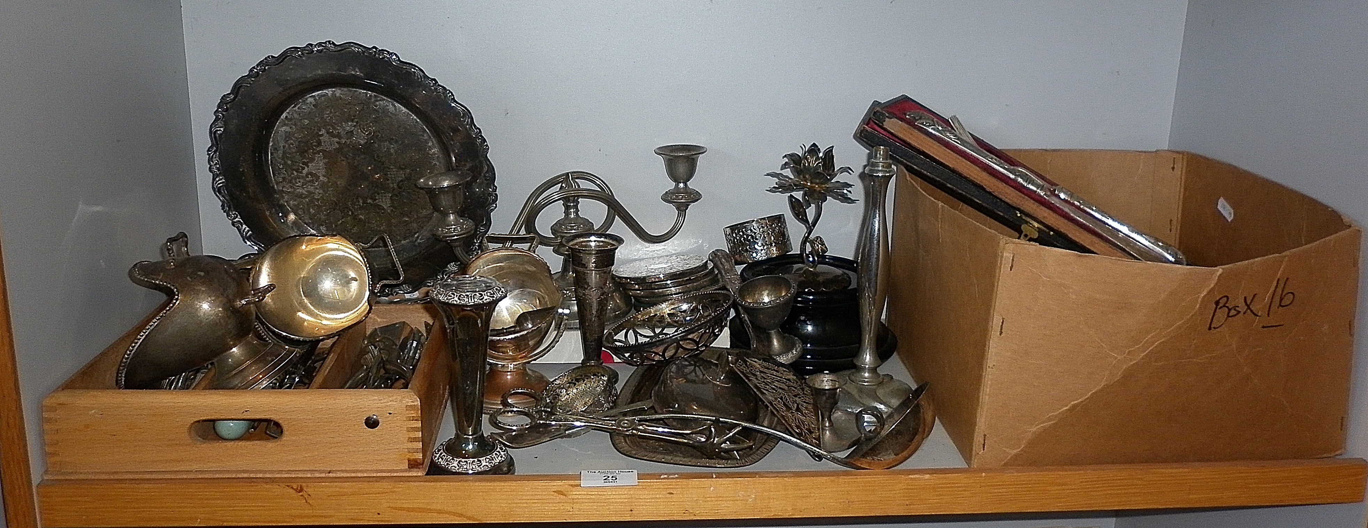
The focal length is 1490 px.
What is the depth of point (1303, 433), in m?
1.30
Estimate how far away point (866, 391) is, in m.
1.43
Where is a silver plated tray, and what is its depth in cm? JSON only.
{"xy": [345, 153], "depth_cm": 154.1}
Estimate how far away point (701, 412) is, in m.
1.36
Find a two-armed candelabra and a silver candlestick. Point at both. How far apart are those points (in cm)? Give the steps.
Two-armed candelabra: at (571, 208), depth ≈ 155.6 cm
Silver candlestick: at (874, 294), depth ≈ 141.6 cm
Offset in the image plane ≈ 31.1 cm
Depth offset = 155.6 - 141.6 = 14.0 cm
Straight-line distance = √(offset in the image plane² + depth offset²) = √(31.1² + 14.0²) = 34.1 cm
